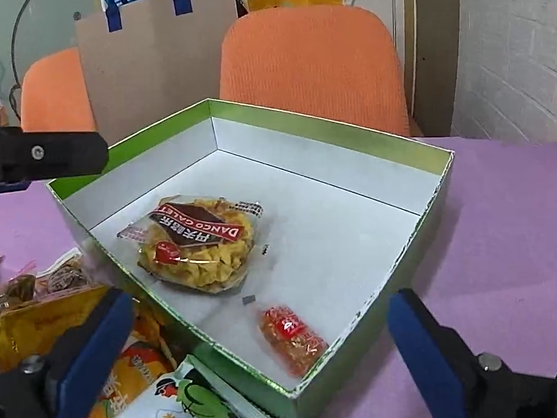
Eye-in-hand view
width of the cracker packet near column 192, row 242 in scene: 4in
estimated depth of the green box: 12in
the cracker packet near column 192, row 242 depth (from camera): 9in
